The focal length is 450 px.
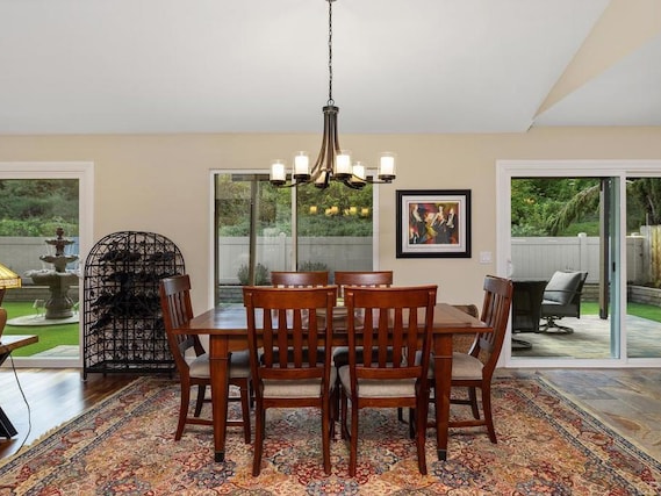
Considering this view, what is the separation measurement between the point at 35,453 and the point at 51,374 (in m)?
1.82

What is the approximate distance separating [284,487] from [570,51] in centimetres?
344

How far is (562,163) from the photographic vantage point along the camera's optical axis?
4.32 m

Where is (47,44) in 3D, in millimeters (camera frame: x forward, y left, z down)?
(3241, 2063, -1479)

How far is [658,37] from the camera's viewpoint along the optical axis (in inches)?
109

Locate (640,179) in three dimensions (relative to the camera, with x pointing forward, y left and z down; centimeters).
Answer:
(442, -302, -67)

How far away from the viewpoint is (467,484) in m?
2.22

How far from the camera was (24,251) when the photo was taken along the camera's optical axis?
14.1ft

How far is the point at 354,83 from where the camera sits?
364 centimetres

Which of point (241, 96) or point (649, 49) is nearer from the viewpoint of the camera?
point (649, 49)

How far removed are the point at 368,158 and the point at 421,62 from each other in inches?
43.5

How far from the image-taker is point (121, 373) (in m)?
4.08

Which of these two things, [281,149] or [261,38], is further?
[281,149]

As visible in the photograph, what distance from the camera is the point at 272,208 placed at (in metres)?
4.43

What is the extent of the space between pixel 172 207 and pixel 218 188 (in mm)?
477

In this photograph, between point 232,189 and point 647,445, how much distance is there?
148 inches

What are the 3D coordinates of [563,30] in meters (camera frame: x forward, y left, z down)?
(3.12, -1.61, -1.50)

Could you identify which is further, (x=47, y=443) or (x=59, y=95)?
(x=59, y=95)

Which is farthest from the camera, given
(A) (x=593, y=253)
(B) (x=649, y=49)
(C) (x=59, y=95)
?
(A) (x=593, y=253)

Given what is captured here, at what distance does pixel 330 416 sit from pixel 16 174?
3875 mm

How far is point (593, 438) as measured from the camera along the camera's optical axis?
2728 millimetres

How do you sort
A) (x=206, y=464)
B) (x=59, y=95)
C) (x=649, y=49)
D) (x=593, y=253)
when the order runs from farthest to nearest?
(x=593, y=253), (x=59, y=95), (x=649, y=49), (x=206, y=464)

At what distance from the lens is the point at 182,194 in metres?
4.32
